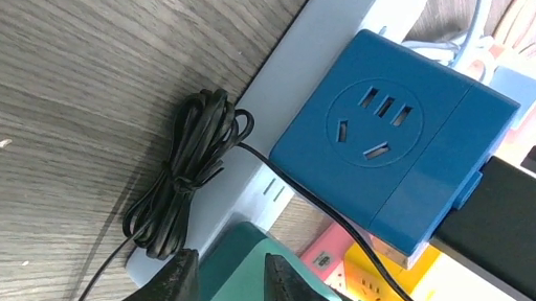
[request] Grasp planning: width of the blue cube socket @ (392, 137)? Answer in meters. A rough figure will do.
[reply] 0.06 m
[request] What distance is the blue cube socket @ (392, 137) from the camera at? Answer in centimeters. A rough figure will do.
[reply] 15 cm
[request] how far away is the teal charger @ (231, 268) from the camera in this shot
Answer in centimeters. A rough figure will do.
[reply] 17 cm
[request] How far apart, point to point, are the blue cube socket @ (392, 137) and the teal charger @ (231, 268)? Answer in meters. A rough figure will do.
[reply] 0.07 m
